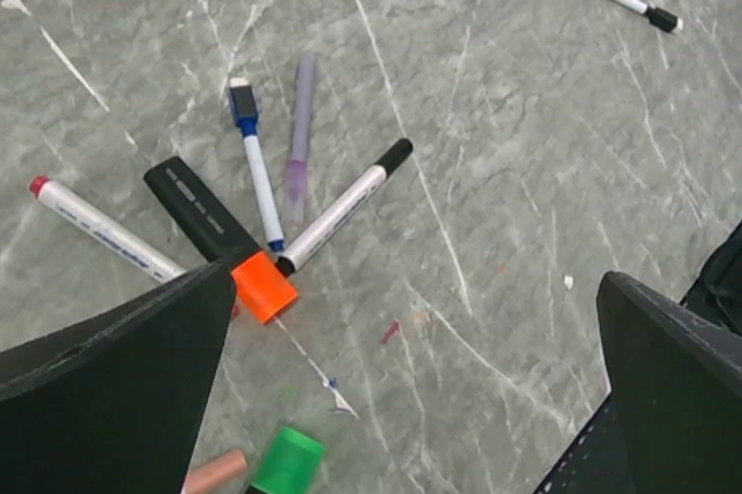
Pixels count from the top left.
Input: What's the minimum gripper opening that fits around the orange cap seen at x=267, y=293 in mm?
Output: 33 mm
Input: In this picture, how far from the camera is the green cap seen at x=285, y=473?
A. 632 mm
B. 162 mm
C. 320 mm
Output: C.
